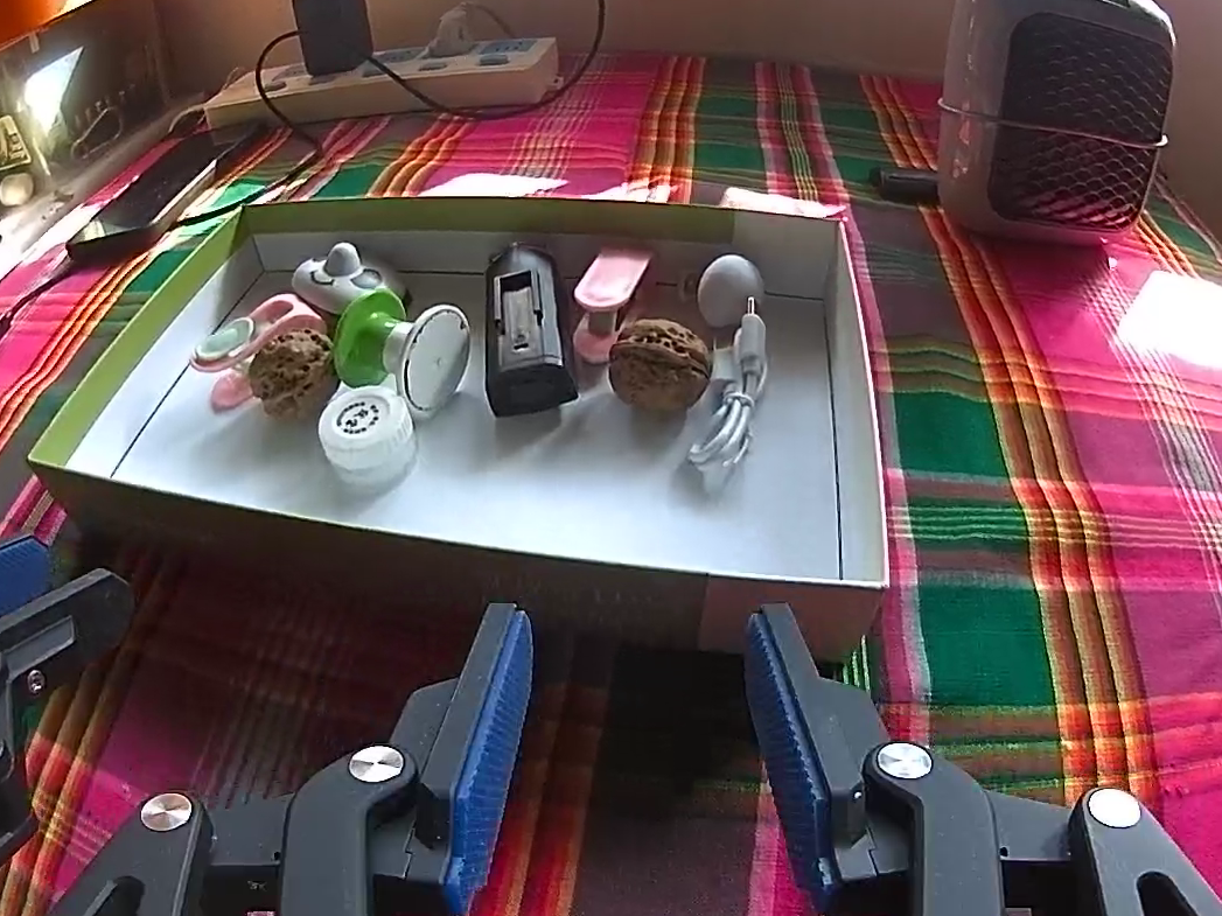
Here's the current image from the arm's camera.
Prompt: Identify the one closer to the camera: the small heater at 1060,60 or the white round cap at 367,434. Reply in plain English.
Response: The white round cap is the nearer one.

Prompt: How about the walnut at 658,361, does it exceed 60 mm across?
Response: No

